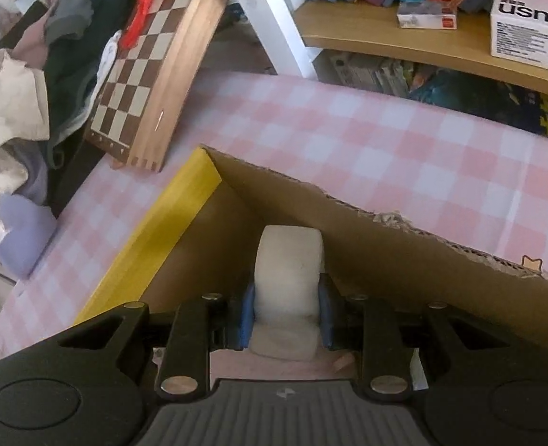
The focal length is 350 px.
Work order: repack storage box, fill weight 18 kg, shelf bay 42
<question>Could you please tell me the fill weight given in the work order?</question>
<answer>18 kg</answer>
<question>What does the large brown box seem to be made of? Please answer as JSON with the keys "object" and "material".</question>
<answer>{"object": "large brown box", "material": "cardboard"}</answer>
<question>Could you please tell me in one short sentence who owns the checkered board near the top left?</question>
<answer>I'm sorry, but the photo can't show who owns the checkered board.</answer>
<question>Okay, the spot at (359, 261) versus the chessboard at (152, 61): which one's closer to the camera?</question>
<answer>spot at (359, 261)</answer>
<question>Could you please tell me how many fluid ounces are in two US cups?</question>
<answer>16 US fluid ounces</answer>
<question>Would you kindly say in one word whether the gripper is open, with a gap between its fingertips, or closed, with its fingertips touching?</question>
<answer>Open</answer>
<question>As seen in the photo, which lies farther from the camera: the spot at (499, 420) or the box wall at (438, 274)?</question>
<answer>box wall at (438, 274)</answer>
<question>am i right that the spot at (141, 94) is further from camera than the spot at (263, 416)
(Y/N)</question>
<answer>Y.</answer>
